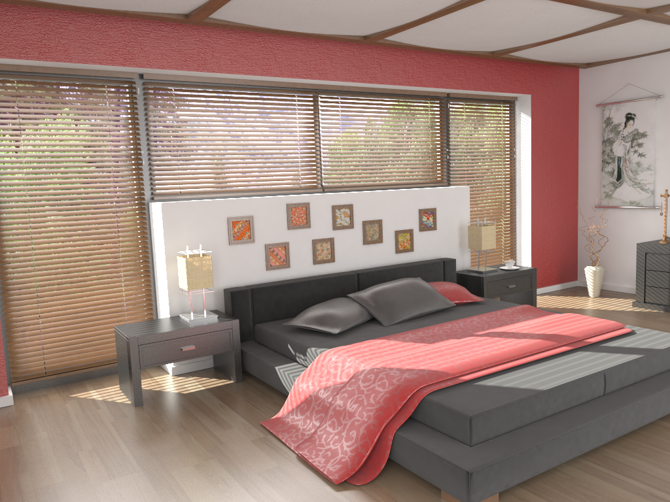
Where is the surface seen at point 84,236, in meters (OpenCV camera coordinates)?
(-1.72, -0.10, 3.98)

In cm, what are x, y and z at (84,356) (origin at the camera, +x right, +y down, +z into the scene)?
(-172, 73, 398)

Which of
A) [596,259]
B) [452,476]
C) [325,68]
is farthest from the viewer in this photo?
[596,259]

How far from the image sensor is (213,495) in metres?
2.44

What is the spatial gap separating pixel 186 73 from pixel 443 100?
100 inches

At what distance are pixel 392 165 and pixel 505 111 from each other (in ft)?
5.32

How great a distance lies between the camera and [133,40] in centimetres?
383

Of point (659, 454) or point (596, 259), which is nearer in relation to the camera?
point (659, 454)

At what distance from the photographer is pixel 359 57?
4.80 m

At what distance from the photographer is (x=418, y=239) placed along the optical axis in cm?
516

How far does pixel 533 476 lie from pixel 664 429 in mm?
964

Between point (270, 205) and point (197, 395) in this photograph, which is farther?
point (270, 205)

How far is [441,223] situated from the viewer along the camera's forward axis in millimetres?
5297

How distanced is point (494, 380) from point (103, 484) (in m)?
1.86

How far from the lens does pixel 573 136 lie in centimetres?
639

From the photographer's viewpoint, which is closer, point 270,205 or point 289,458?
point 289,458

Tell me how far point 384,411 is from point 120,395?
192 centimetres

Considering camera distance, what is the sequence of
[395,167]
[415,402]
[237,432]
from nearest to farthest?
[415,402] < [237,432] < [395,167]

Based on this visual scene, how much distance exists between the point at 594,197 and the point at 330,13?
410cm

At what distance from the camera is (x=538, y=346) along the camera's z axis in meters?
3.17

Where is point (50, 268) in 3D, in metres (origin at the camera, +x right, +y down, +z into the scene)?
(-1.88, 0.12, 3.82)

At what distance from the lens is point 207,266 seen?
3808 millimetres

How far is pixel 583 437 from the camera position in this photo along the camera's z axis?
254 cm
